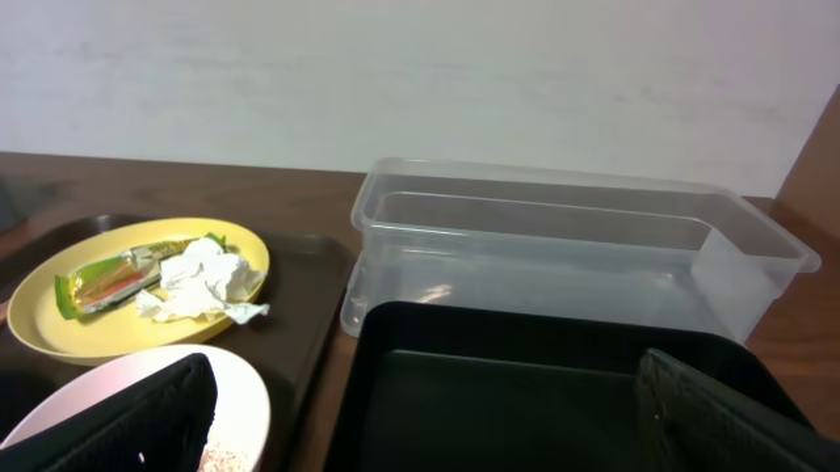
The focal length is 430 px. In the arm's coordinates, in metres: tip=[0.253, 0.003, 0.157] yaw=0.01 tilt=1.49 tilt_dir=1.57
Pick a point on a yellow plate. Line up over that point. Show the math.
Yellow plate: at (85, 342)
Going straight down, the gripper lands: below the image
Offset right in the image ≈ -0.233 m
Offset up in the image ≈ 0.161 m
Image right, in the arm's axes = (cos(yaw), sin(yaw)) = (cos(0.01), sin(0.01)) = (1.000, 0.010)
Image up, in the arm's axes = (-sin(yaw), cos(yaw)) = (-0.010, 1.000)
Move = offset right × image right + offset up × image up = -0.233 × (1.000, 0.010) + 0.161 × (-0.010, 1.000) = (-0.235, 0.159) m
New position = tip + move = (0.253, 0.003) + (-0.235, 0.159) = (0.018, 0.162) m
Distance to move = √((-0.235)² + 0.159²) = 0.284 m
Lined up already (within 0.02 m)? 0.284 ≥ 0.02, so no
